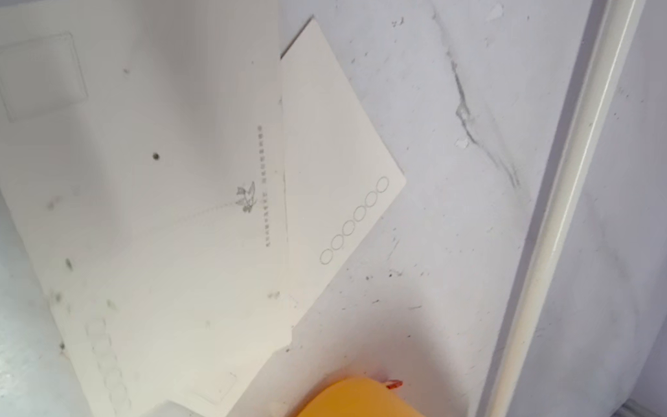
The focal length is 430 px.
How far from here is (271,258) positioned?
0.18m

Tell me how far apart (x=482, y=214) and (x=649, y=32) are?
0.15 m

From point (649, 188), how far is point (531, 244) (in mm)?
176

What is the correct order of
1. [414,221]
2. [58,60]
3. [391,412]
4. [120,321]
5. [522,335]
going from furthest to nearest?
[522,335]
[414,221]
[391,412]
[120,321]
[58,60]

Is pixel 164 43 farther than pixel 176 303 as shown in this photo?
No

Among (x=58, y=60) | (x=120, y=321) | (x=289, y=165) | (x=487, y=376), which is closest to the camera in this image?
(x=58, y=60)

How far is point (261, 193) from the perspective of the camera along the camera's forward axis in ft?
0.56

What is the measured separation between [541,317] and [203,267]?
36.0 cm

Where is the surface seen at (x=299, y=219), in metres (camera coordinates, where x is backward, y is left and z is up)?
(-0.188, 0.016, -0.005)

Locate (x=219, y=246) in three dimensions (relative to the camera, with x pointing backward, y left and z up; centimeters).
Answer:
(-16.3, 4.5, -1.4)

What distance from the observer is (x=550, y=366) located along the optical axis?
0.51 meters

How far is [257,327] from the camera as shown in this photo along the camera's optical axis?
0.19m

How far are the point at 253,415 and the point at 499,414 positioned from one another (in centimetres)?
27.9

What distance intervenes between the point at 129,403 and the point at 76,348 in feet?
0.12

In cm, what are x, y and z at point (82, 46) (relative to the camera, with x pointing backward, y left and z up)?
(-11.1, 6.8, 4.2)

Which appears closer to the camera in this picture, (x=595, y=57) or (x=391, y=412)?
(x=391, y=412)

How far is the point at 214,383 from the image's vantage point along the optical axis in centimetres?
18.7

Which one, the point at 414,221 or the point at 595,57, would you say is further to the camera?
the point at 595,57

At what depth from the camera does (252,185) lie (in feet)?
0.54

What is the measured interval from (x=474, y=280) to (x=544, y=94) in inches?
4.41

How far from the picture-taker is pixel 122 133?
0.411 feet

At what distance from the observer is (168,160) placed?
139mm

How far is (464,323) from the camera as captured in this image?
13.28 inches
